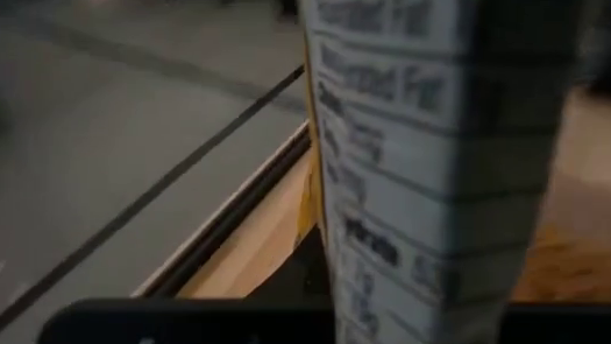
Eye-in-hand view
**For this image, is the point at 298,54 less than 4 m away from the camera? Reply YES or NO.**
YES.

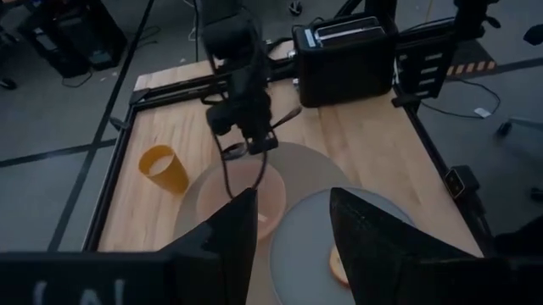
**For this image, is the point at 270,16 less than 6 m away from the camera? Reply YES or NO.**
YES.

